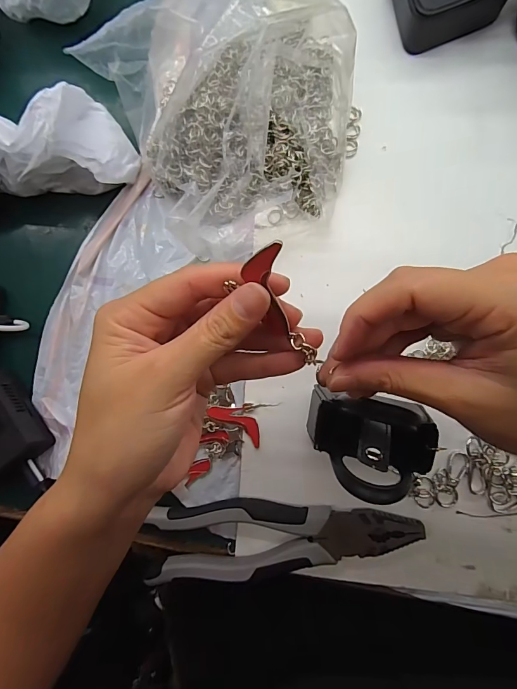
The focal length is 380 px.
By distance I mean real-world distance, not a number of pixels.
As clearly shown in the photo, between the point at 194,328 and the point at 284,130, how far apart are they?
0.690 feet

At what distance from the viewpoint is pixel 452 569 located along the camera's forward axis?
0.260 meters

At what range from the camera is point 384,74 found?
0.308 meters

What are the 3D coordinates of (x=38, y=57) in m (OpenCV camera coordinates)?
(-0.228, -0.298, 0.391)

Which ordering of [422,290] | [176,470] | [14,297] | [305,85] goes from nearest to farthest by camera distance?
[422,290], [176,470], [305,85], [14,297]

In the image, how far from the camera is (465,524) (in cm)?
26.2

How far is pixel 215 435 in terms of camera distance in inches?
11.49

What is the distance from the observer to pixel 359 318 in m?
0.150

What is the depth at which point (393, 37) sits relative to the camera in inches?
12.17

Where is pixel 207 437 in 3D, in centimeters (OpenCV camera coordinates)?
(-4.0, 7.2, 29.2)

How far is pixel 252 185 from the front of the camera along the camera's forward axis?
0.983 feet

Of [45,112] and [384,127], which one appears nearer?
[45,112]

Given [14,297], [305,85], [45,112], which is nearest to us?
[45,112]

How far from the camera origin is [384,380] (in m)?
0.160

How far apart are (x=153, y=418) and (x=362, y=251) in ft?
0.705

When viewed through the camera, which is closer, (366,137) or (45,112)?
(45,112)

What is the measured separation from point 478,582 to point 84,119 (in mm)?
447

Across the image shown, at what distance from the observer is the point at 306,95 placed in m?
0.294

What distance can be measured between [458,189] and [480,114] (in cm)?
6.4

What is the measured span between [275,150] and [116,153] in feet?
0.407

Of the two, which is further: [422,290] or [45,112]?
[45,112]

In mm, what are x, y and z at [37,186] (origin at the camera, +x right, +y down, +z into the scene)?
(-186, -133, 316)

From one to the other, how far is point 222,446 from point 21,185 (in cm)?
27.0
